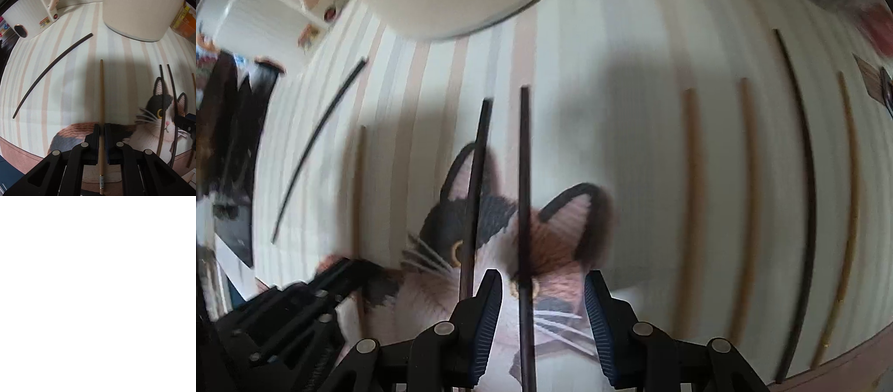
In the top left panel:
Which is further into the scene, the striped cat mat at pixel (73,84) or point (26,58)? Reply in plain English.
Point (26,58), it's more distant.
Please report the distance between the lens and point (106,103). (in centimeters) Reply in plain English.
13.8 centimetres or so.
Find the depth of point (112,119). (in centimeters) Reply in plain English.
Estimated at 13.3 centimetres.
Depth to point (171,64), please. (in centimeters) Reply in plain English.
14.2 centimetres, roughly.
